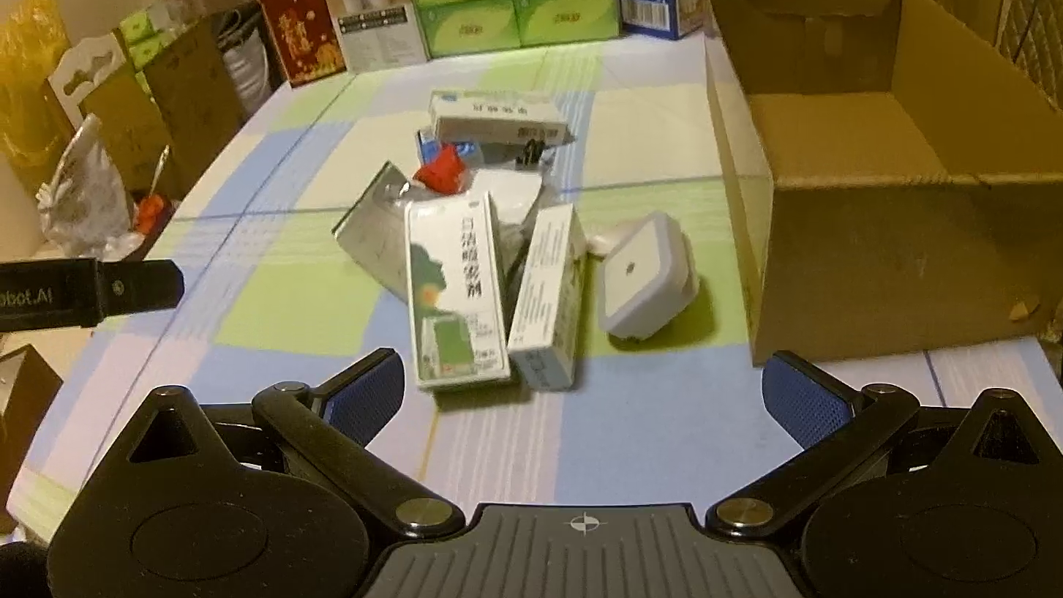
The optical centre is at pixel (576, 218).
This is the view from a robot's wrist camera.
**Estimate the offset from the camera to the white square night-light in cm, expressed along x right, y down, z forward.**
(3.6, 3.2, 30.8)

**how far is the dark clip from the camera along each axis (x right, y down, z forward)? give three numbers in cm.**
(-4.6, -6.0, 48.1)

